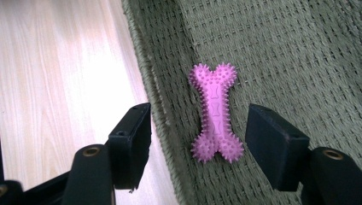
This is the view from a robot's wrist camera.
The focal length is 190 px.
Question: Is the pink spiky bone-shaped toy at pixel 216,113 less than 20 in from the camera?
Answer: yep

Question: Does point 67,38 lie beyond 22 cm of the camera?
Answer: yep

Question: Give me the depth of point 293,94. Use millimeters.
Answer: 234 mm

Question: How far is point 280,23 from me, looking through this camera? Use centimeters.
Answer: 25.4 cm

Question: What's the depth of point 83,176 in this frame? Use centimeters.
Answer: 5.4 cm

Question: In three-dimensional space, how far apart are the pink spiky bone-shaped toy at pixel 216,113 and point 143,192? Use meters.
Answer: 0.137 m

